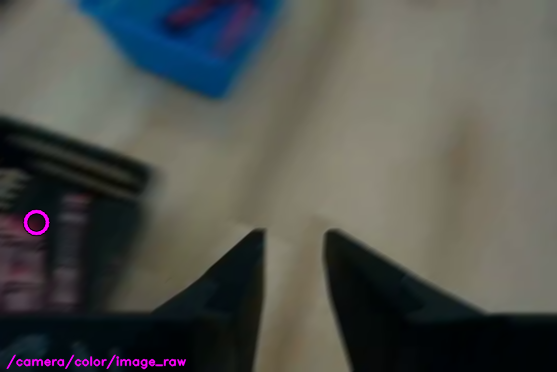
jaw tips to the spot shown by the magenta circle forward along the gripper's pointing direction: 0.094 meters
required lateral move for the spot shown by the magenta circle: left
